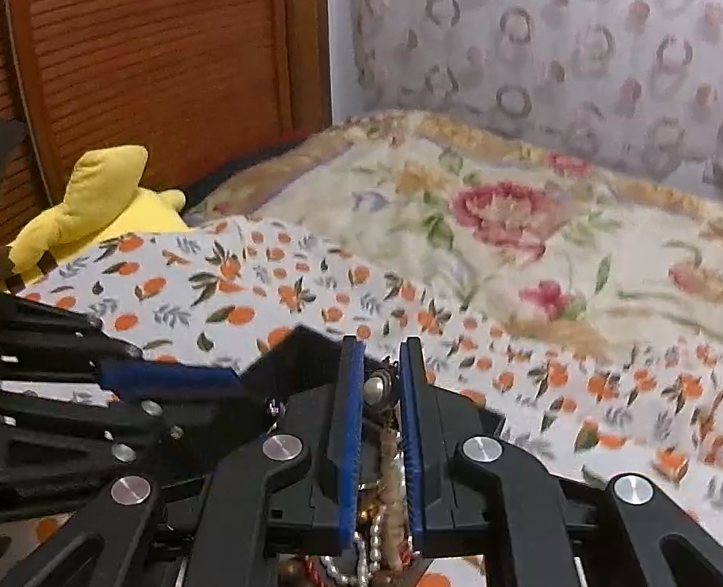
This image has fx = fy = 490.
[request] Camera-wise, the point at column 423, row 52 or the point at column 90, row 356, which is closer?
[reply] the point at column 90, row 356
[request] the depth at the point at column 473, row 518?
[reply] 7.2 cm
[request] Could you tell me how far apart the point at column 473, row 518 and the point at column 90, row 356 really are?
[reply] 16.6 cm
[request] In this picture, how far from the camera is the point at column 639, row 98?
[reply] 155.3 cm
